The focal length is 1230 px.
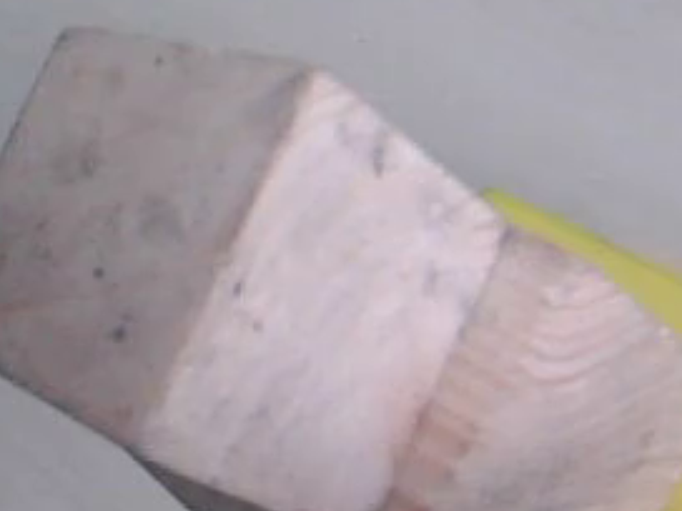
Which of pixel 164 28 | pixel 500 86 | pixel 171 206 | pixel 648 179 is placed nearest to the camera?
pixel 171 206

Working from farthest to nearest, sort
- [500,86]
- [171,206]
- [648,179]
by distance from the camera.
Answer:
[500,86], [648,179], [171,206]

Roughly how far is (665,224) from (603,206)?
0.02 meters

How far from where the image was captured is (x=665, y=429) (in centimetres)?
16.1

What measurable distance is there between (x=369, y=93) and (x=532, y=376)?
0.28 meters

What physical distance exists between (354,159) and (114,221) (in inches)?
0.96

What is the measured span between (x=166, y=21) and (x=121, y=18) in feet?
0.09

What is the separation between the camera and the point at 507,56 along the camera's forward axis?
1.279ft

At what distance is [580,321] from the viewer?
141 millimetres

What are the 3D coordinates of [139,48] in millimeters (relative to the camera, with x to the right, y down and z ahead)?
(-21, -21, 125)

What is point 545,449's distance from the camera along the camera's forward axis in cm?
14.6

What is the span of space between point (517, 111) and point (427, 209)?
0.842 feet

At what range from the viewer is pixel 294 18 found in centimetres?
44.9

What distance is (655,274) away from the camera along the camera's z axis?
0.18 metres

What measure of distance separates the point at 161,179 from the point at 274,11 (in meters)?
0.35

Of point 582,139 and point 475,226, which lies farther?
point 582,139

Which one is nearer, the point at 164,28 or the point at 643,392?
the point at 643,392

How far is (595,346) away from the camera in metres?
0.14

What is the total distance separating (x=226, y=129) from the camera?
117 mm

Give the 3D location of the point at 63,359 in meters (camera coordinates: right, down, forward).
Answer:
(-0.027, 0.010, 0.119)

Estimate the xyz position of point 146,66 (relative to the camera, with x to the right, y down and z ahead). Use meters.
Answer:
(-0.020, -0.019, 0.124)

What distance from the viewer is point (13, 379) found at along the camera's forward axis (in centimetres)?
12.2

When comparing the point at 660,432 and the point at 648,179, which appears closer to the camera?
the point at 660,432
